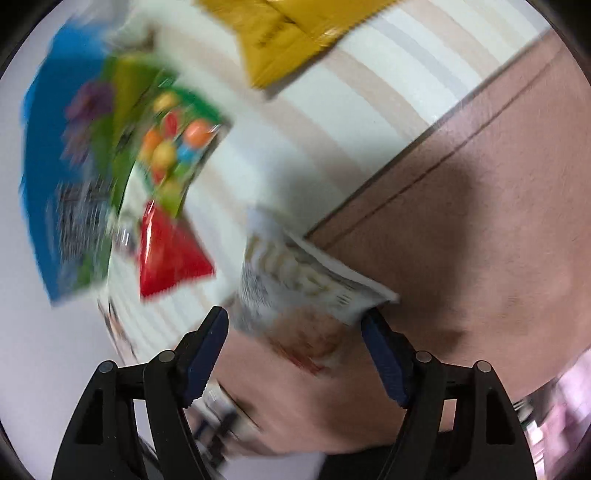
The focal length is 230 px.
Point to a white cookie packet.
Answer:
(295, 295)

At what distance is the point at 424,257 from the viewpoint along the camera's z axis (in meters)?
0.092

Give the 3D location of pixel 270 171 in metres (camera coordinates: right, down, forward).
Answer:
(-0.012, -0.039, 0.111)

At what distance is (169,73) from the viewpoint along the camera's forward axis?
11.1cm

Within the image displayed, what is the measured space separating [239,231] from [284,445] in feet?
0.750

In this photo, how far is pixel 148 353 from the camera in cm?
22.4

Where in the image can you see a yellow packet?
(291, 33)

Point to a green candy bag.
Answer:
(177, 147)

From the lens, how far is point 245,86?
0.334ft

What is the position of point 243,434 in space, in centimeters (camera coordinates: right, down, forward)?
(-5.7, 20.7, 18.7)

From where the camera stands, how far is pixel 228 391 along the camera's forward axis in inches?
6.67

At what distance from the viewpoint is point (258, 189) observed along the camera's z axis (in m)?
0.116

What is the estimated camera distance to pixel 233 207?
125 millimetres

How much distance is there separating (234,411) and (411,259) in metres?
0.203

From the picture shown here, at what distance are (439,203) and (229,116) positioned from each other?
4.60 inches

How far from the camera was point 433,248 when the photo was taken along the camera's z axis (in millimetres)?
90

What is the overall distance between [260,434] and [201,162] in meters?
0.257

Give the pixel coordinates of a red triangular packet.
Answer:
(166,254)
